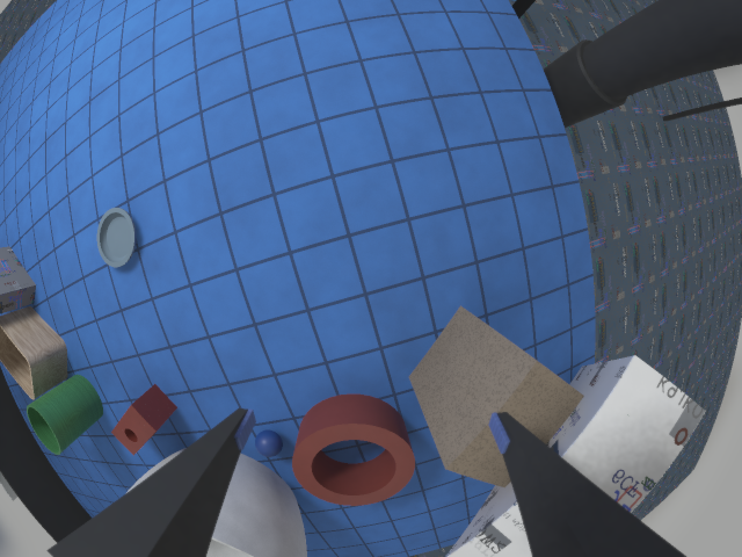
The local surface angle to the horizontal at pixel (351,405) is 90 degrees.
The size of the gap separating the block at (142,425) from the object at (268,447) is 10 cm.
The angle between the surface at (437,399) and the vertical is 0 degrees.
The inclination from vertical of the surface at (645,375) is 43 degrees.
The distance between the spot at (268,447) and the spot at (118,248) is 25 cm.
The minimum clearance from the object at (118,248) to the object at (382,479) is 23 cm.
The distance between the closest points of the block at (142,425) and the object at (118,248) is 13 cm.
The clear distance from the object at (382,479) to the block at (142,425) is 14 cm.
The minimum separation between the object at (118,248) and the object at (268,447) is 21 cm.
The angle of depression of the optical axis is 80 degrees.
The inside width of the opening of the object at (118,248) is 5 cm.
